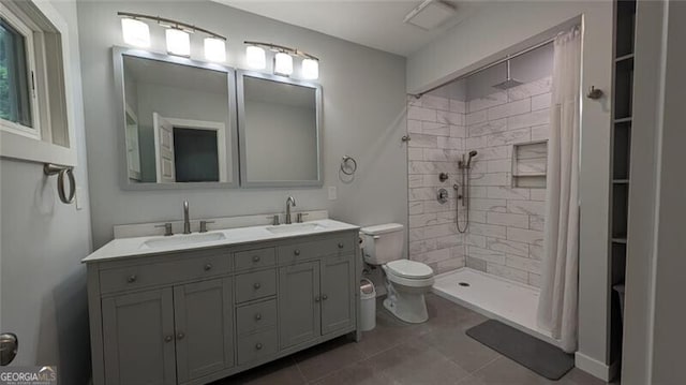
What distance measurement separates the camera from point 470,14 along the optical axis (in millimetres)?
2223

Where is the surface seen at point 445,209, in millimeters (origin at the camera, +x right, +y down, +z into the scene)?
(1241, 208, 3316)

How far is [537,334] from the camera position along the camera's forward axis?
81.8 inches

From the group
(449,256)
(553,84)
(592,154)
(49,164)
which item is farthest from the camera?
(449,256)

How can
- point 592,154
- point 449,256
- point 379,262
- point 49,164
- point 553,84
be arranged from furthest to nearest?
point 449,256 → point 379,262 → point 553,84 → point 592,154 → point 49,164

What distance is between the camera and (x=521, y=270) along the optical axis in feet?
9.88

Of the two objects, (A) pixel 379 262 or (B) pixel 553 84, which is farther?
(A) pixel 379 262

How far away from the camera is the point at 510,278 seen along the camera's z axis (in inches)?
122

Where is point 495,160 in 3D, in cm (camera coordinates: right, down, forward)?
(179, -38, 321)

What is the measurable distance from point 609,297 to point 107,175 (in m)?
3.18

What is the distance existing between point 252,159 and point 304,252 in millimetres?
883

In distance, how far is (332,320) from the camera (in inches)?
78.2

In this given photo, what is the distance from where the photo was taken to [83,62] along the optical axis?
5.53 ft

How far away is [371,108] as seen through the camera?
2760 millimetres

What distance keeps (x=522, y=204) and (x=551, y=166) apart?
45.7 inches

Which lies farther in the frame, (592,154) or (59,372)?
(592,154)

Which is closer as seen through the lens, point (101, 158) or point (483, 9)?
point (101, 158)

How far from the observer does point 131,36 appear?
175cm

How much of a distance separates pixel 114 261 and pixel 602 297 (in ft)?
8.93

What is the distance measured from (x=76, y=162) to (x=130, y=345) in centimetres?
104

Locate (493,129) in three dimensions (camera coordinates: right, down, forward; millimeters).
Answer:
(1770, -743, 3215)

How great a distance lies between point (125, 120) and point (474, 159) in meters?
3.47

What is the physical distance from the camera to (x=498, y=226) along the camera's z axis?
10.6 feet
